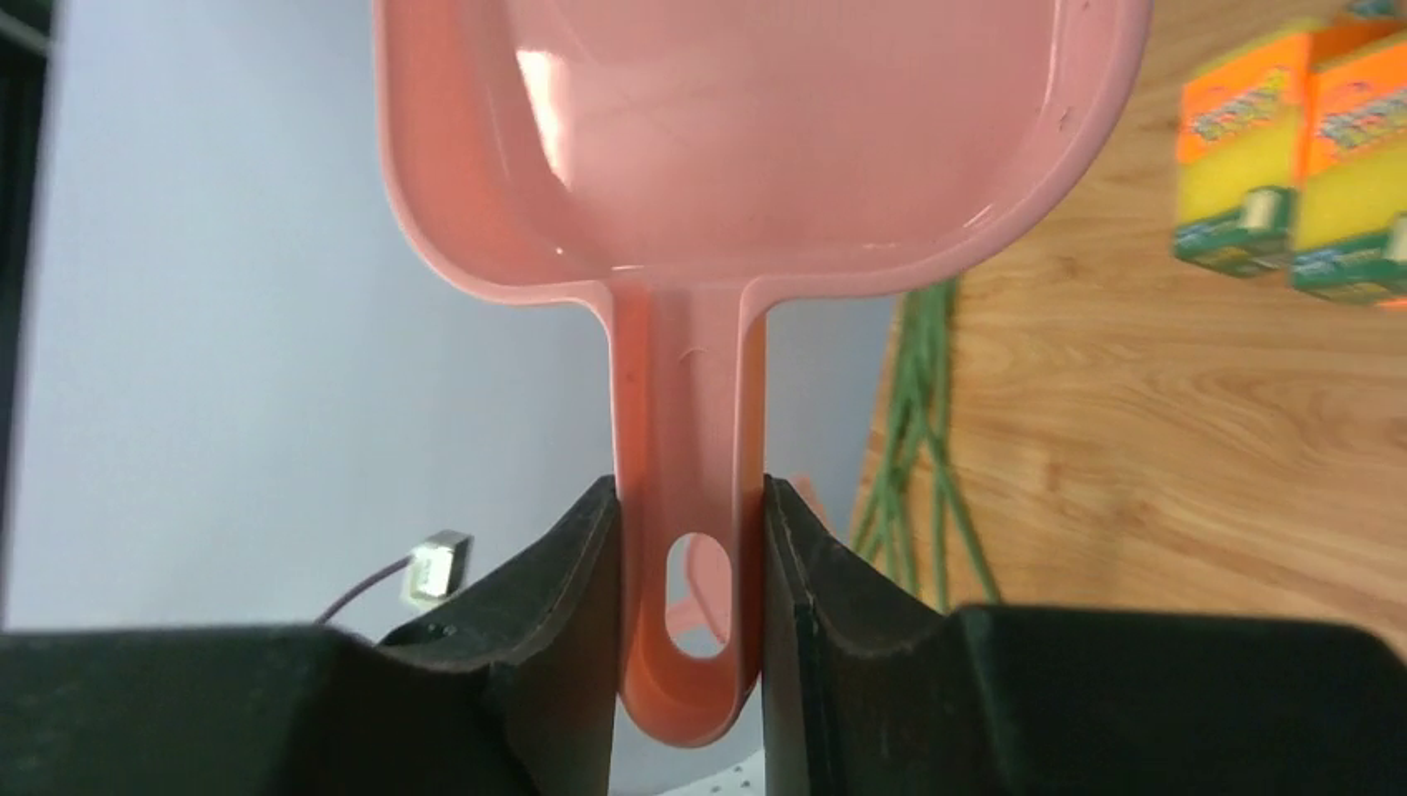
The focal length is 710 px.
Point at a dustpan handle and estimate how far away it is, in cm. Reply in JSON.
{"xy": [686, 335], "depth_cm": 12.1}
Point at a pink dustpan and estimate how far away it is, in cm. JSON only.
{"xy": [676, 161], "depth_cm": 14.1}
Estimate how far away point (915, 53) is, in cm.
12.4
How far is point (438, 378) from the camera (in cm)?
82.3
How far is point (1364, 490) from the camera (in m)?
0.387
